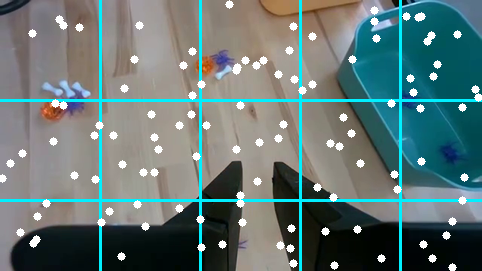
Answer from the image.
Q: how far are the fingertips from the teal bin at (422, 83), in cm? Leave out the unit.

34.3

